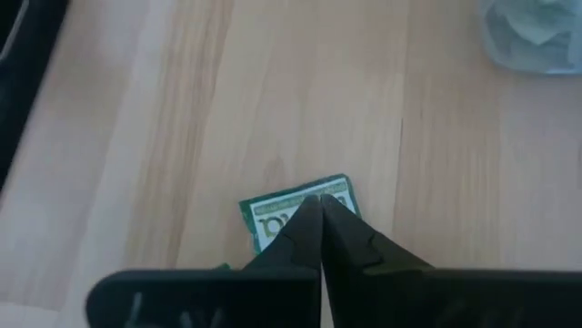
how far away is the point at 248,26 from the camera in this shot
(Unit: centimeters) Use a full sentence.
Along the camera's viewing axis, the point at 248,26 is 15.3 cm out.
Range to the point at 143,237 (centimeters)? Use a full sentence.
The distance from the camera to the point at 143,237 is 13.3 cm.
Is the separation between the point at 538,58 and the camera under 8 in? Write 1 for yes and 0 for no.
1
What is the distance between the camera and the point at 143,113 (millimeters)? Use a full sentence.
The point at 143,113 sits 145 mm from the camera.
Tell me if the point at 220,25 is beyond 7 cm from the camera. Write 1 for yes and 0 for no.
1
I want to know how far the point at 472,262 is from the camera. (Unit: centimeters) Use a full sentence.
The point at 472,262 has a depth from the camera of 12.6 cm.
